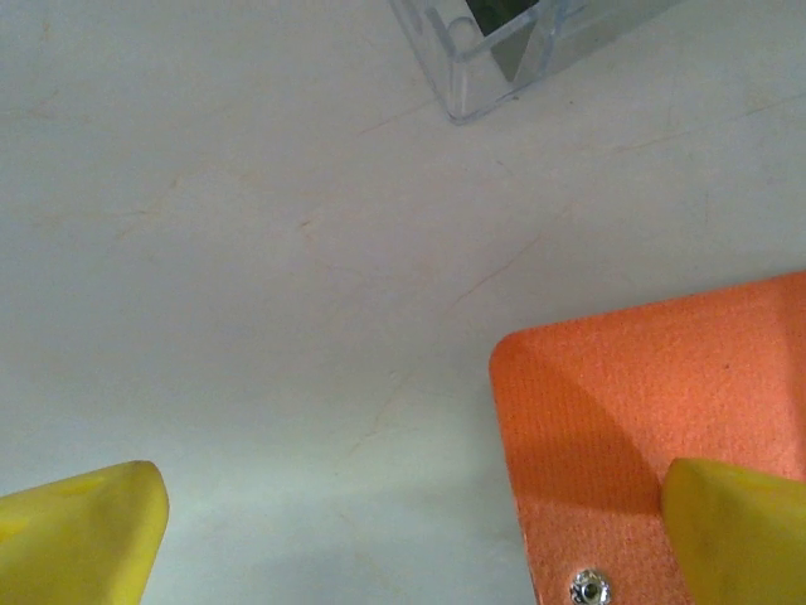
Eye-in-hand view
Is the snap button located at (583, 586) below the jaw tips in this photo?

yes

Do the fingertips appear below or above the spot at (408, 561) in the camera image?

above

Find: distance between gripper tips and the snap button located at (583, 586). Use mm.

54 millimetres

